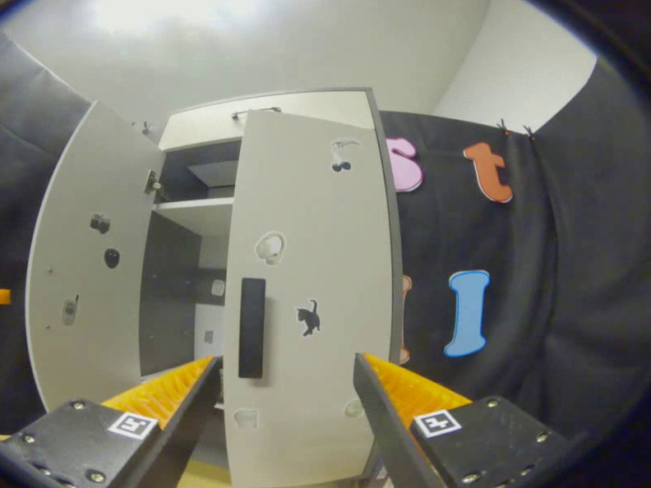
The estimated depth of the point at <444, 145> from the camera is 0.857 m.
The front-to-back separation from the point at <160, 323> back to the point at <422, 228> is 0.289 m.
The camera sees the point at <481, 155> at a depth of 0.848 m.
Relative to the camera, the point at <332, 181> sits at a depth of 0.419 m.
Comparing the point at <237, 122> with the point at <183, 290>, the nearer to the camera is the point at <237, 122>.
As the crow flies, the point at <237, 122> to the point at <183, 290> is 0.509 m.
